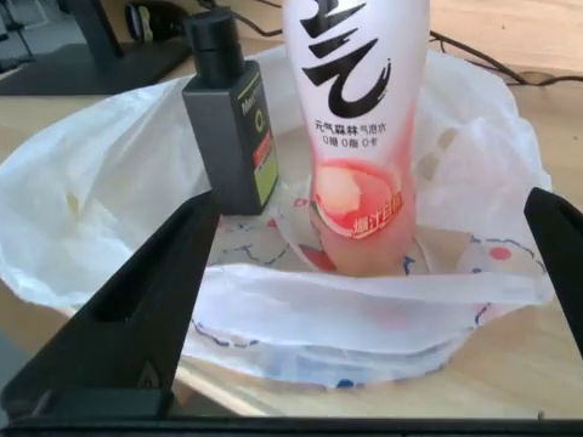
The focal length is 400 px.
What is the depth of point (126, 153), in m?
0.279
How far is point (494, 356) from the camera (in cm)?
21.2
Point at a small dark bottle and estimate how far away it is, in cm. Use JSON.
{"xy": [233, 121], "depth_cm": 24.8}
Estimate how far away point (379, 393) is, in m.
0.204
